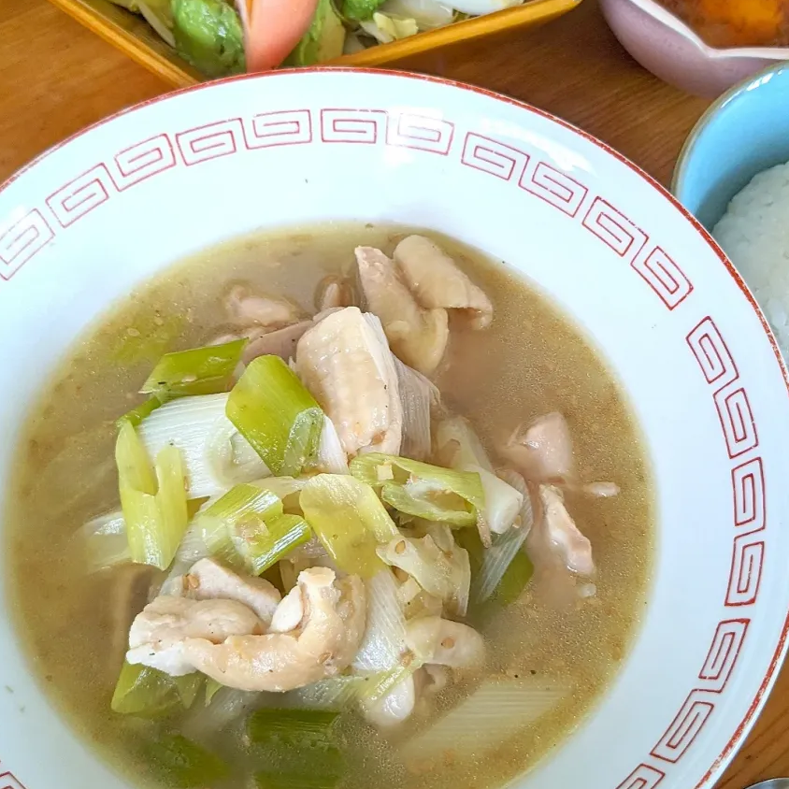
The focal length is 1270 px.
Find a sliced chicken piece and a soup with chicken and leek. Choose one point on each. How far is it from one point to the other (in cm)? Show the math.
Sliced chicken piece: pixel (255, 646), depth ≈ 29.2 cm
Soup with chicken and leek: pixel (330, 531), depth ≈ 30.3 cm
Difference in the image plane ≈ 3.0 cm
Depth difference = 30.3 - 29.2 = 1.1 cm
Total distance = √(difference in the image plane² + depth difference²) = √(3.0² + 1.1²) = 3.2 cm
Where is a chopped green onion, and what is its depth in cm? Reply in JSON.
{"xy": [151, 498], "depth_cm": 31.2}
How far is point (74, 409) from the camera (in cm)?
33.7
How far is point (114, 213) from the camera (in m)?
0.332
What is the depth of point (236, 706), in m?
0.309
